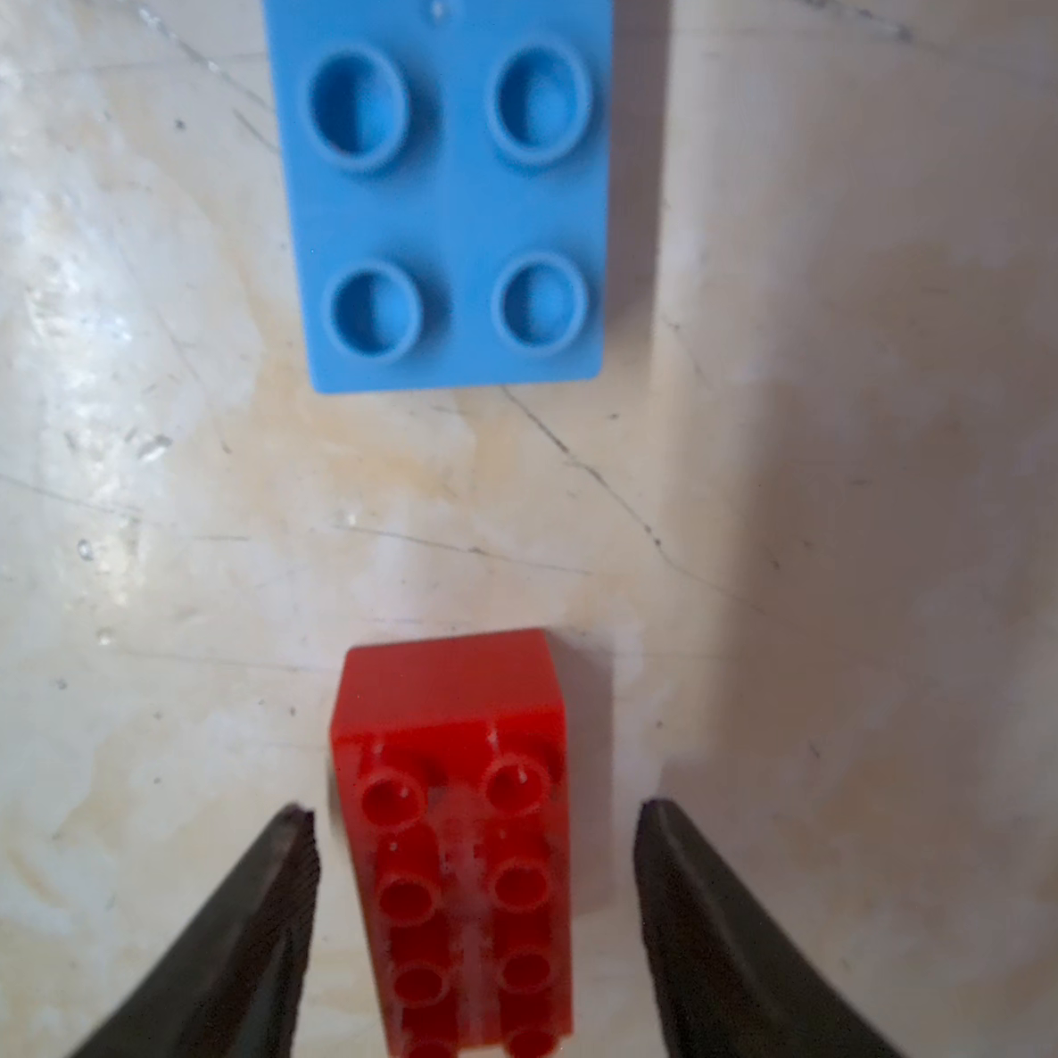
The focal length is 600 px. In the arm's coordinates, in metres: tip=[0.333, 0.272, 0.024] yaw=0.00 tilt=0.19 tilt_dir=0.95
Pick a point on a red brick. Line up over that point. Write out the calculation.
Red brick: at (457, 730)
Going straight down, the gripper lands at: (473, 856)
Error right in the picture ~ -0.003 m
Error up in the picture ~ 0.028 m
Picture right, in the arm's axes = (cos(yaw), sin(yaw)) = (cos(0.00), sin(0.00)) = (1.000, 0.000)
Picture up, in the arm's axes = (-sin(yaw), cos(yaw)) = (0.000, 1.000)
Move = error right * picture right + error up * picture up = -0.003 * (1.000, 0.000) + 0.028 * (0.000, 1.000) = (-0.003, 0.028) m
New position = tip + move = (0.333, 0.272) + (-0.003, 0.028) = (0.330, 0.300) m
Length of the move = sqrt((-0.003)**2 + 0.028**2) = 0.028 m
Lined up before the move (within 0.02 m)? 0.028 >= 0.02, so no
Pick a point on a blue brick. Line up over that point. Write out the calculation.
Blue brick: at (452, 190)
Going straight down, the gripper lands at: (473, 856)
Error right in the picture ~ -0.003 m
Error up in the picture ~ 0.088 m
Picture right, in the arm's axes = (cos(yaw), sin(yaw)) = (cos(0.00), sin(0.00)) = (1.000, 0.000)
Picture up, in the arm's axes = (-sin(yaw), cos(yaw)) = (0.000, 1.000)
Move = error right * picture right + error up * picture up = -0.003 * (1.000, 0.000) + 0.088 * (0.000, 1.000) = (-0.003, 0.088) m
New position = tip + move = (0.333, 0.272) + (-0.003, 0.088) = (0.330, 0.360) m
Length of the move = sqrt((-0.003)**2 + 0.088**2) = 0.088 m
Lined up before the move (within 0.02 m)? 0.088 >= 0.02, so no
